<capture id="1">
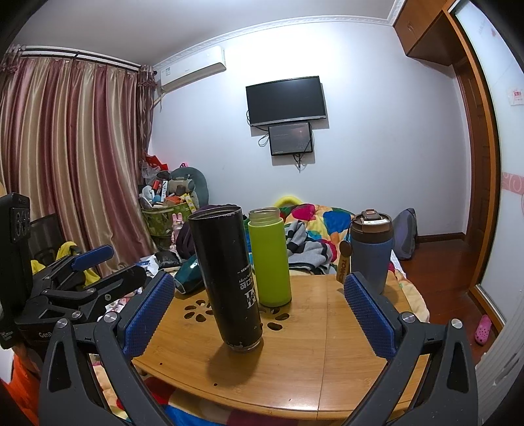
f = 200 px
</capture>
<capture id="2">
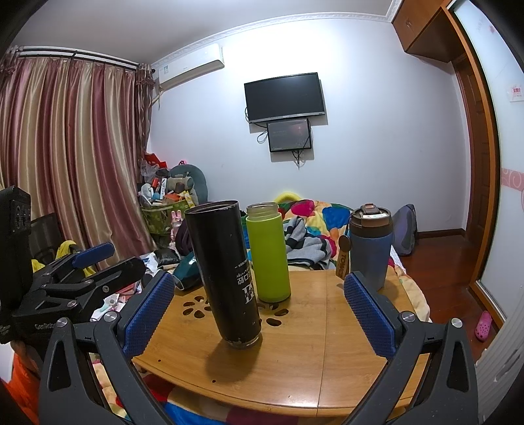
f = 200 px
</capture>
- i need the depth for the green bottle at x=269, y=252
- The green bottle at x=269, y=252 has a depth from the camera of 0.33 m.
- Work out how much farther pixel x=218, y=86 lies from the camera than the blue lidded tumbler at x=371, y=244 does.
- The depth of pixel x=218, y=86 exceeds that of the blue lidded tumbler at x=371, y=244 by 1.55 m.
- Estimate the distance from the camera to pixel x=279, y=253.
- The distance between the lens and pixel x=279, y=253 is 0.34 m.
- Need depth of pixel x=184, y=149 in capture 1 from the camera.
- Pixel x=184, y=149 in capture 1 sits 2.16 m from the camera.
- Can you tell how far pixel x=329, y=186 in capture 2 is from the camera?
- From where the picture was taken, pixel x=329, y=186 in capture 2 is about 1.85 m away.
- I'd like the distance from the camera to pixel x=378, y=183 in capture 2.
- Along the camera's viewing axis, pixel x=378, y=183 in capture 2 is 1.70 m out.
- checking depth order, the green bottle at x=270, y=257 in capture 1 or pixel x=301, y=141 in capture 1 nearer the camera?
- Comparing how far the green bottle at x=270, y=257 in capture 1 and pixel x=301, y=141 in capture 1 are from the camera, the nearer is the green bottle at x=270, y=257 in capture 1.
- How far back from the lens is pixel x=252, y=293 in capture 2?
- The picture puts pixel x=252, y=293 in capture 2 at a depth of 0.24 m.
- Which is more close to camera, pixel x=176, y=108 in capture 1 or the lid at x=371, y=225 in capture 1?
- Comparing how far pixel x=176, y=108 in capture 1 and the lid at x=371, y=225 in capture 1 are from the camera, the nearer is the lid at x=371, y=225 in capture 1.
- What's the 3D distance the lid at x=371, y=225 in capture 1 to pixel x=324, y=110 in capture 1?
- The 3D distance between the lid at x=371, y=225 in capture 1 and pixel x=324, y=110 in capture 1 comes to 1.72 m.
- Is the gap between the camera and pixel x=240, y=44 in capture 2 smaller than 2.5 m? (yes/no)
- yes
